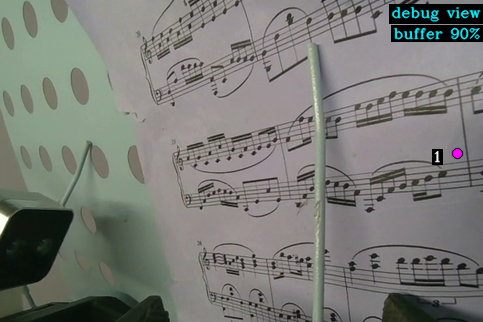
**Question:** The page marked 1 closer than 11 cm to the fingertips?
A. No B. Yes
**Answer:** B

